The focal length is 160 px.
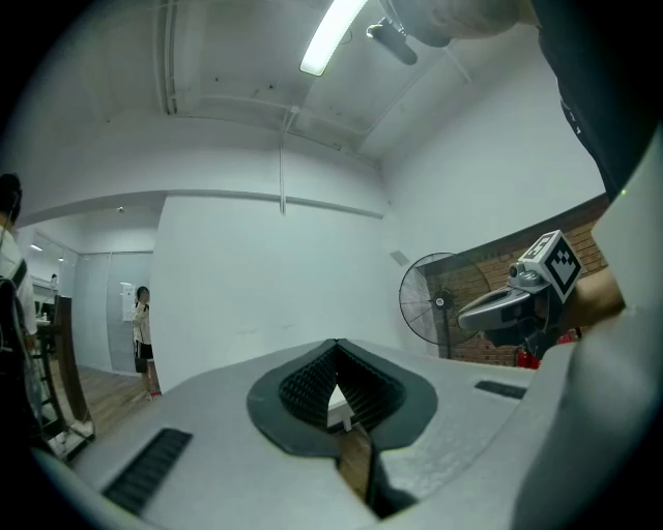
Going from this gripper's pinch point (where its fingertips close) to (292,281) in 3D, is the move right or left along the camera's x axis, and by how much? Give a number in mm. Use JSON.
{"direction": "left", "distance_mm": 319}

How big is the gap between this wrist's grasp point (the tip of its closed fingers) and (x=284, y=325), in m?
1.13

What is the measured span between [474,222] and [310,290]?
1626 millimetres

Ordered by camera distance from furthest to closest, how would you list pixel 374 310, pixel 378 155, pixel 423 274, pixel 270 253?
1. pixel 378 155
2. pixel 423 274
3. pixel 374 310
4. pixel 270 253

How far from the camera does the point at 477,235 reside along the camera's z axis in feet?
3.66

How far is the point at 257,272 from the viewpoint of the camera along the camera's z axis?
3.651 feet

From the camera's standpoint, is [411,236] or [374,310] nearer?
[374,310]

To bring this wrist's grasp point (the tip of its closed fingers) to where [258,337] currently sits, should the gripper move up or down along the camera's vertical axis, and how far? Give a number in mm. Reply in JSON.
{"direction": "down", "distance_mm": 475}

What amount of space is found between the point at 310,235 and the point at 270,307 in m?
0.71

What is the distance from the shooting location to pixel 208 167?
1.06m

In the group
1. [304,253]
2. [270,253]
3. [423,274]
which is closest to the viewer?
[270,253]

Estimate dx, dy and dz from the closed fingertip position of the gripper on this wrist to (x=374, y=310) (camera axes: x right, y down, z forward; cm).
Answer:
(41.5, 40.8, 138.0)

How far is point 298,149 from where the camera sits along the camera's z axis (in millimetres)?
1561

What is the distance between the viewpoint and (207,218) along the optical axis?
1.03m

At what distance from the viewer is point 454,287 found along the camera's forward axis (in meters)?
1.40

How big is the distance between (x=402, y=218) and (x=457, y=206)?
0.67 metres

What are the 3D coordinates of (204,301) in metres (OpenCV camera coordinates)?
(-0.877, 0.263, 0.890)

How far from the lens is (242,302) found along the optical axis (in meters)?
1.01

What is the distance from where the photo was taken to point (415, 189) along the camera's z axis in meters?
1.65

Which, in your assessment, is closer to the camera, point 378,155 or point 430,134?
point 430,134

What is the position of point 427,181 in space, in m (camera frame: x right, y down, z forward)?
(1.099, -0.947, 1.519)

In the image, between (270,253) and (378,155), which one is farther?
(378,155)

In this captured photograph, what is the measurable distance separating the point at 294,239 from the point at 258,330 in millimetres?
784

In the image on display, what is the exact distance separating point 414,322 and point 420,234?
96.8 cm

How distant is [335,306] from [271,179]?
1.31 metres

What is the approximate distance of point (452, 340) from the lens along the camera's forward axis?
1.10 meters

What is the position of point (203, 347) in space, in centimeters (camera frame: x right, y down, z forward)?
(-86.4, 56.5, 80.5)
